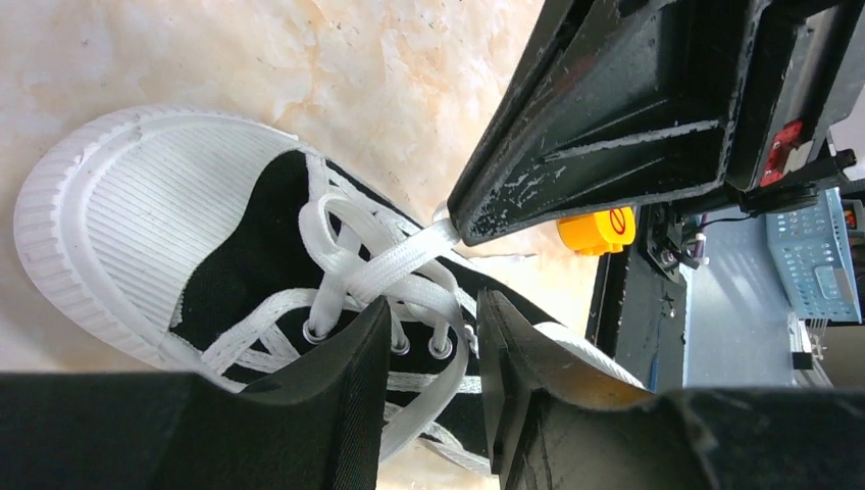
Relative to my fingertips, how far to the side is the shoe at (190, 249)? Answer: Left: 7 centimetres
